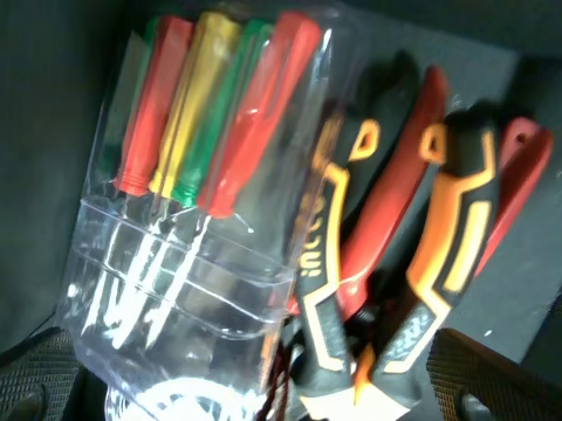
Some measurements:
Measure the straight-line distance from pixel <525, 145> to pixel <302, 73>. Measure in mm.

79 mm

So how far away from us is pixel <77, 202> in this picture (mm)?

115 mm

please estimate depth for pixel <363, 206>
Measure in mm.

133 mm

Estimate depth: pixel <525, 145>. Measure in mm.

125 mm

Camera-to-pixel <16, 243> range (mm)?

88 mm

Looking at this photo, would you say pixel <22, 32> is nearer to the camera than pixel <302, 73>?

yes

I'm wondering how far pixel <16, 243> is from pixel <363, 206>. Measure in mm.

104 mm

